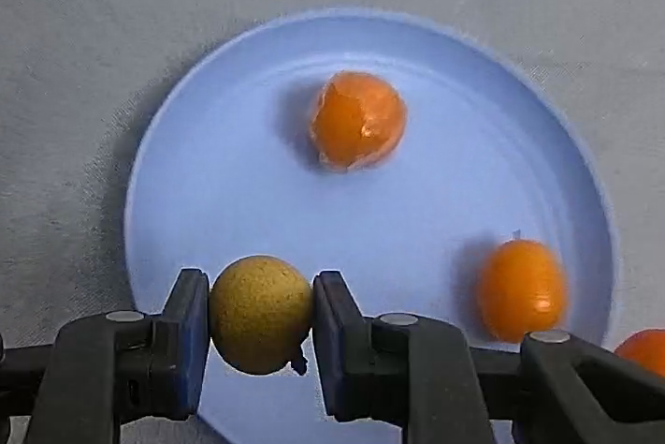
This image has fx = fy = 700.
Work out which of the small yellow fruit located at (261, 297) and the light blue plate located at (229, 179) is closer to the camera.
The small yellow fruit, it seems.
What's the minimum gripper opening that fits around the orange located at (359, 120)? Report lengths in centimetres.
Something like 3.5cm.
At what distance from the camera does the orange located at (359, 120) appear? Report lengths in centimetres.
Close to 25.7cm.
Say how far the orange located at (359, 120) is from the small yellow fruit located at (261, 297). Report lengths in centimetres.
Around 13.7cm, point to point.
